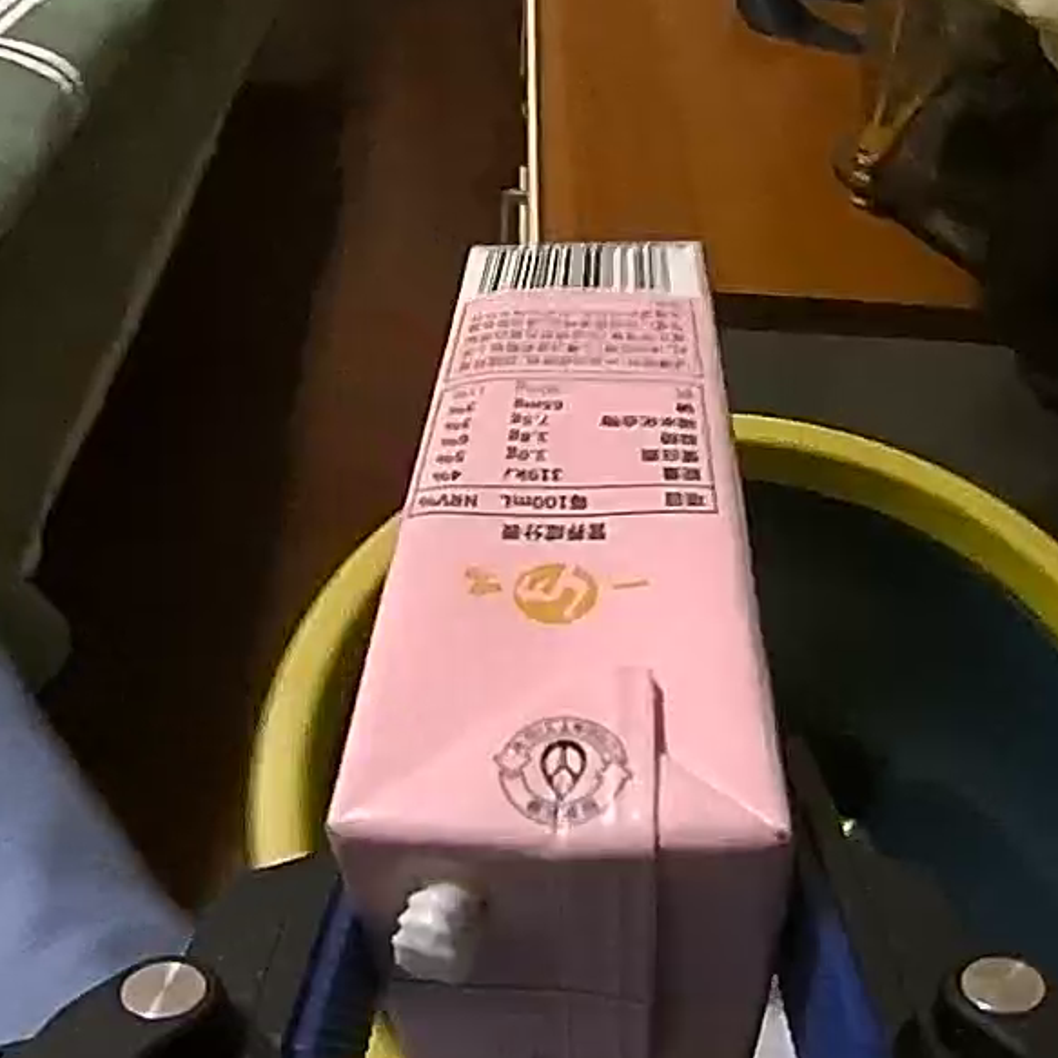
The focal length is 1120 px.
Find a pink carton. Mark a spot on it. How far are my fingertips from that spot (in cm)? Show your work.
Where the fingertips would meet: at (561, 798), depth ≈ 13.1 cm
Pink carton: at (558, 799), depth ≈ 9.0 cm
Ahead = object depth - fingertip depth = 9.0 - 13.1 = -4.1 cm
Right of the fingertips ≈ 0.0 cm
Down from the fingertips ≈ -1.1 cm
Total distance = √(ahead² + right² + down²) = √((-4.1)² + 0.0² + (-1.1)²) = 4.2 cm
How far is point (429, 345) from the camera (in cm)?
156.2
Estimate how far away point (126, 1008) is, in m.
0.072
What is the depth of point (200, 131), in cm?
129.3
